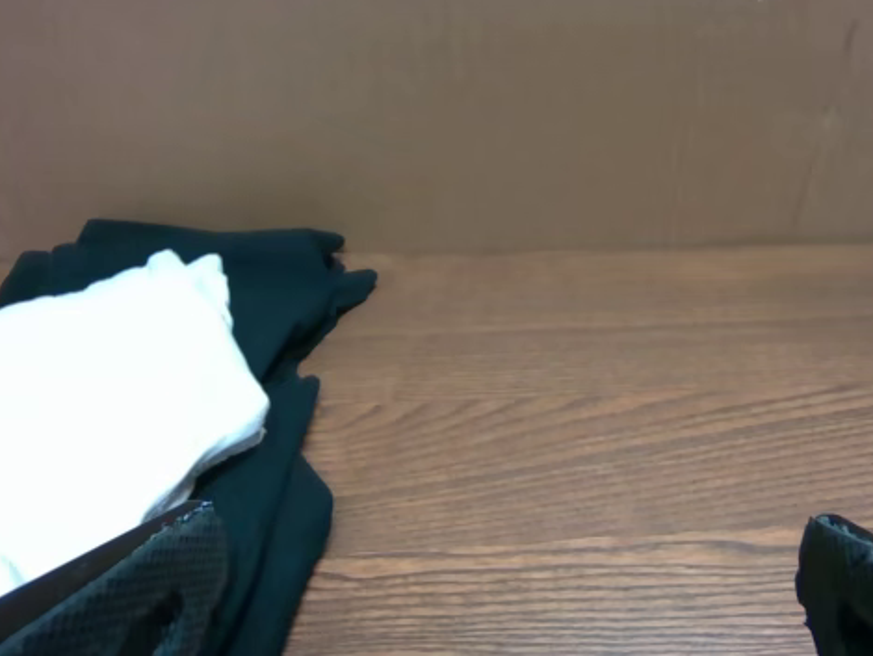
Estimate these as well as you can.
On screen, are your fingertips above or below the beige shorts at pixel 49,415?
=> below
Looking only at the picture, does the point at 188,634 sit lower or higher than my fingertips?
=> lower
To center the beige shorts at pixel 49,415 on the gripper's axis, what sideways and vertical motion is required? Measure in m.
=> left: 0.250 m, then down: 0.112 m
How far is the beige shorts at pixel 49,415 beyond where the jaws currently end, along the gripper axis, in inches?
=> approximately 7.6 in
